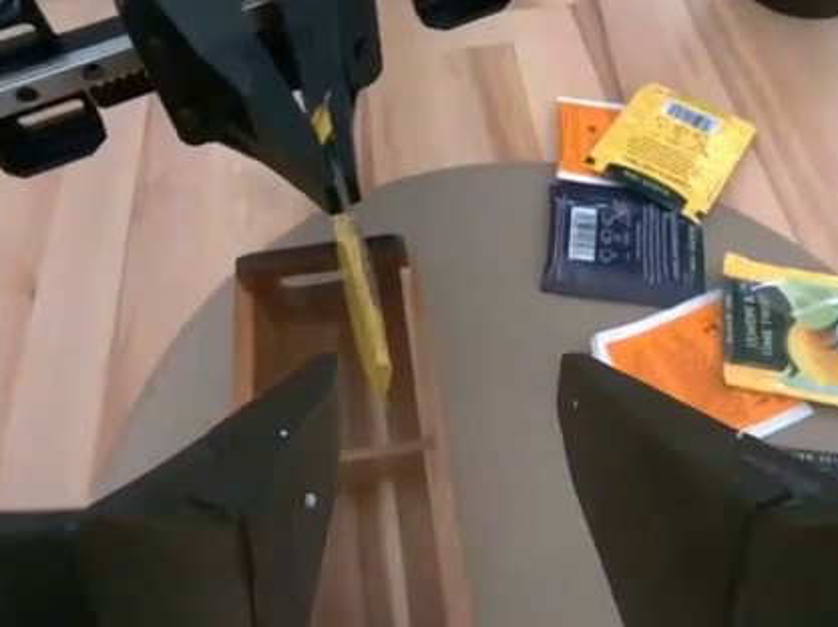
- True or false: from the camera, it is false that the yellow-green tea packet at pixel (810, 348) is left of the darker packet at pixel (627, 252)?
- True.
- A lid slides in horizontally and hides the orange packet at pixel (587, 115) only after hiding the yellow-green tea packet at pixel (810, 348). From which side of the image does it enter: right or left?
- Right.
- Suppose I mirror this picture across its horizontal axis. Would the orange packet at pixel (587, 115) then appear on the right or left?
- Right.
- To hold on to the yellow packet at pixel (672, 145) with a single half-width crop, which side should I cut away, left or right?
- Left.
